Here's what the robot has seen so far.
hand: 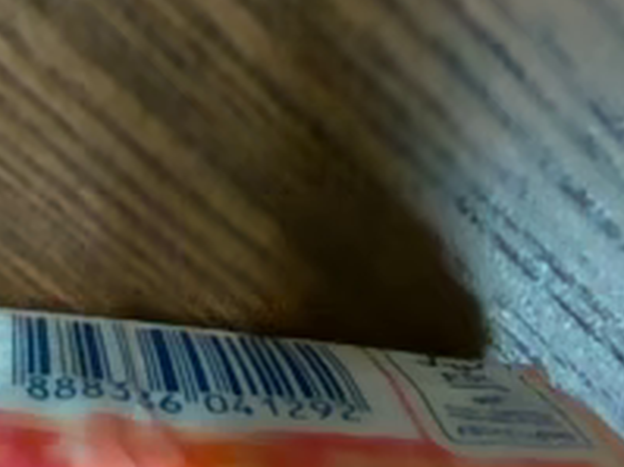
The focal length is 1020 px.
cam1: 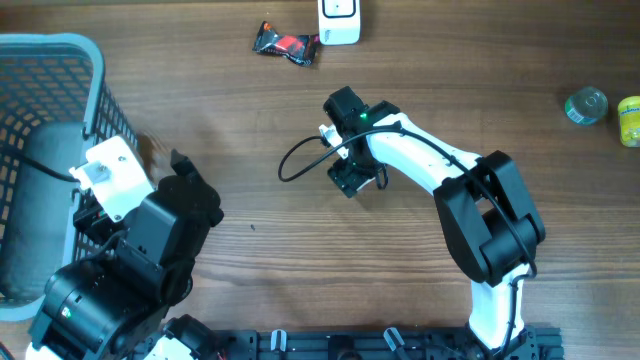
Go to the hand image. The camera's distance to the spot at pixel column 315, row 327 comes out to 9.2 cm.
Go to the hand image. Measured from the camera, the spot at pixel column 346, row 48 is 8.1 cm away.
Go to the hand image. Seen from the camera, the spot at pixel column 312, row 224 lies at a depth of 8.7 cm.
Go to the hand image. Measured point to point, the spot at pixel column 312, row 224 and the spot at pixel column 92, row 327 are 2.0 cm apart.
